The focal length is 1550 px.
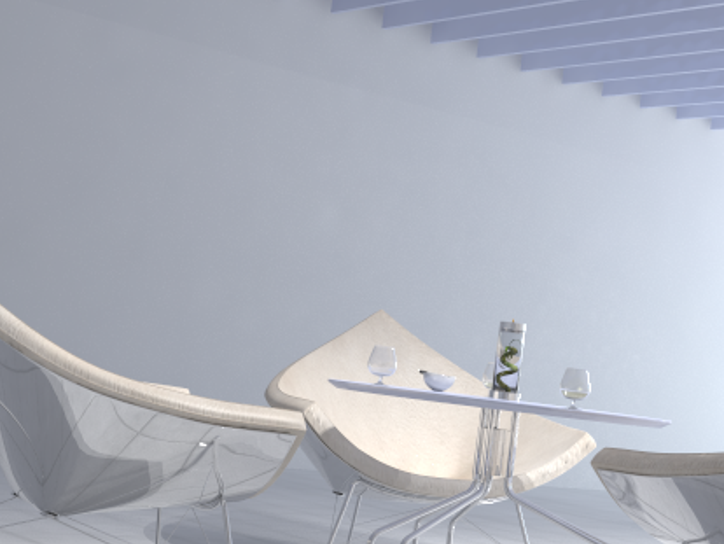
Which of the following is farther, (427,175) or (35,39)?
(427,175)

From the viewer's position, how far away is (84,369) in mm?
2859

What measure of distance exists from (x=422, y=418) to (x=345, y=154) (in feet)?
13.1

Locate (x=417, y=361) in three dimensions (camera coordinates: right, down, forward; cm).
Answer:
(17, 27, 476)

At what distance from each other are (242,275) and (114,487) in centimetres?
513

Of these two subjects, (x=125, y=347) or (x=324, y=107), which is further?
(x=324, y=107)

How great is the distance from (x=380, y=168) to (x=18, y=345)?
19.2 feet

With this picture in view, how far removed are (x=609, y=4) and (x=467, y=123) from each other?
1.52 m

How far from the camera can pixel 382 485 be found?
4098 millimetres

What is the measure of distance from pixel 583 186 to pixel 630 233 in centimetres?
52

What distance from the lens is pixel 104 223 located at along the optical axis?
764 cm

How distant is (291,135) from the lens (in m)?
8.27

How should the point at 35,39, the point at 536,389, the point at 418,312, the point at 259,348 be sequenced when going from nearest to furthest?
1. the point at 35,39
2. the point at 259,348
3. the point at 418,312
4. the point at 536,389

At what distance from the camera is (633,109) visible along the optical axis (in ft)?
32.3

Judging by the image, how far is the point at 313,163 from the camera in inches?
329

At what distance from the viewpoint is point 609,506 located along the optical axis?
8.31 meters

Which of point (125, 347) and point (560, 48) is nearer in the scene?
point (125, 347)

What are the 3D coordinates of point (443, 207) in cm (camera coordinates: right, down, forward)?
(47, -37, 891)

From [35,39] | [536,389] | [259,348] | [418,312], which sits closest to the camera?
[35,39]

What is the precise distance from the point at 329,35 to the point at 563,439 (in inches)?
177

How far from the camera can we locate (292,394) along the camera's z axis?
442 cm

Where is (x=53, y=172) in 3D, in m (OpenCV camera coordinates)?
(-1.45, -0.47, 7.48)

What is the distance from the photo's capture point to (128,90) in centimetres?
770
